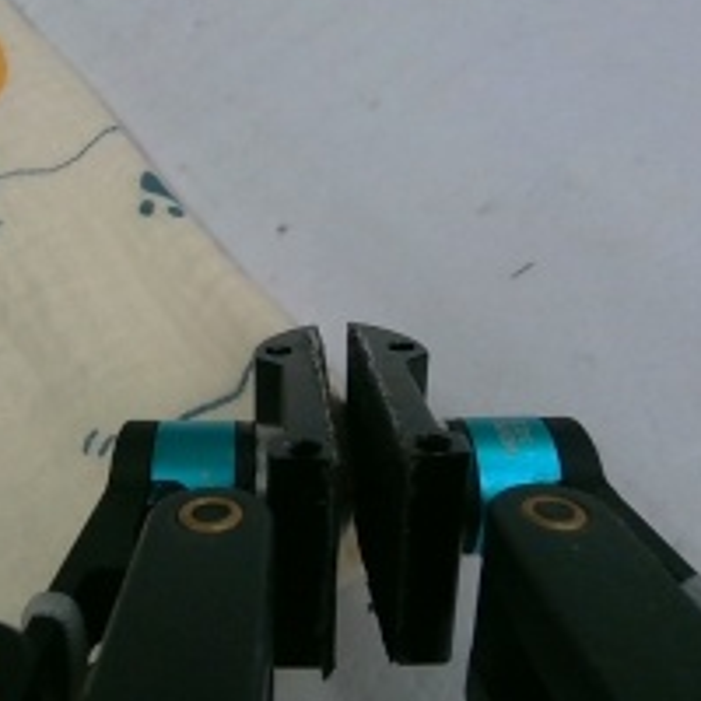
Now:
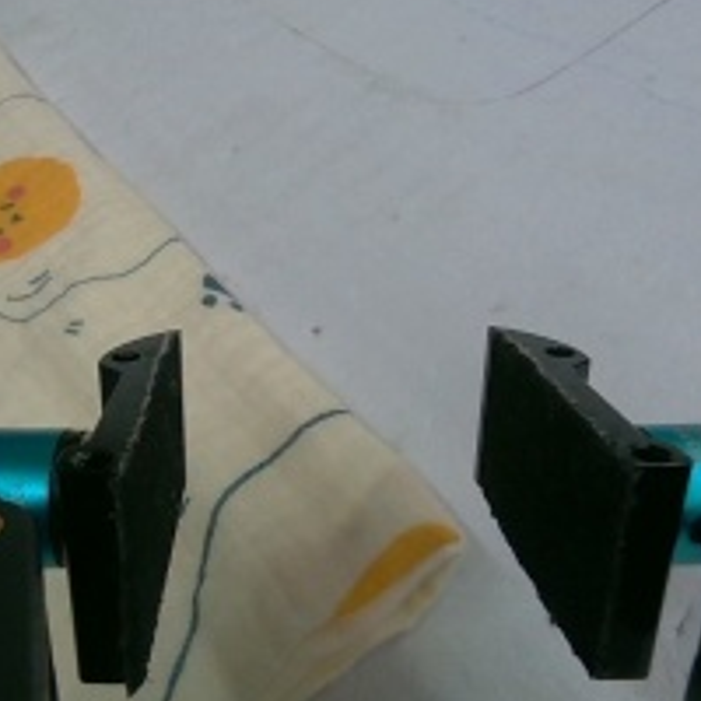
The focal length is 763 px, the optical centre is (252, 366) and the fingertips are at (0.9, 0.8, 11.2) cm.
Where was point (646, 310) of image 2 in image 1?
[647, 215]
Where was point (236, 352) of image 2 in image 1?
[176, 273]
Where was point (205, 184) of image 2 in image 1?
[160, 62]
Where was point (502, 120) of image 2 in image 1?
out of view
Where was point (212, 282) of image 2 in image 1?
[152, 182]
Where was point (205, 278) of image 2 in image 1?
[144, 178]
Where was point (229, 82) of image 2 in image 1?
out of view
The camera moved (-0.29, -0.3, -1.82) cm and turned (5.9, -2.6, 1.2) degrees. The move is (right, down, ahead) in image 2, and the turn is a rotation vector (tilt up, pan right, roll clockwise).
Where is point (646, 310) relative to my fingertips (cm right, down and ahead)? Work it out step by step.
Same point in image 1: (647, 215)
Lens distortion: small
Corrected for the turn = (647, 215) rotated by (-5.9, 2.6, -1.2) degrees = (683, 284)
Disparity in x = 683 - 646 = 37 px
Pixels from centre = 683 - 252 = 431 px
Depth = (focal length * move right - pixels from centre * move ahead) / disparity = (763 * (-0.29) - 431 * (-1.82)) / 37 = (-221.27 - (-784.42)) / 37 = 563.15 / 37 = 15.2 cm
Right of the camera = (x - centre x) * depth / focal length = (646 - 252) * 15.2 / 763 = 7.8 cm
Down from the camera = (y - centre y) * depth / focal length = (310 - 366) * 15.2 / 763 = -1.1 cm
From the fingertips = (right, down, depth) - fingertips = (7.8, -1.1, 15.2) - (0.9, 0.8, 11.2) = (6.9, -1.9, 4.0) cm
Between the fingers? no
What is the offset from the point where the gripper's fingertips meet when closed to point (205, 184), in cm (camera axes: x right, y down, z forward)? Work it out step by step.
Same point in image 1: (160, 62)
Lens distortion: small
Corrected for the turn = (160, 62) rotated by (-5.9, 2.6, -1.2) degrees = (192, 152)
Disparity in y = 152 - 184 = -32 px
Pixels from centre = 152 - 366 = -214 px
Depth = (focal length * move down - pixels from centre * move ahead) / disparity = (763 * (-0.3) - (-214) * (-1.82)) / (-32) = (-228.9 - 389.48) / (-32) = -618.38 / (-32) = 19.3 cm
Right of the camera = (x - centre x) * depth / focal length = (205 - 252) * 19.3 / 763 = -1.2 cm
Down from the camera = (y - centre y) * depth / focal length = (184 - 366) * 19.3 / 763 = -4.6 cm
From the fingertips = (right, down, depth) - fingertips = (-1.2, -4.6, 19.3) - (0.9, 0.8, 11.2) = (-2.1, -5.4, 8.1) cm
Between the fingers? no
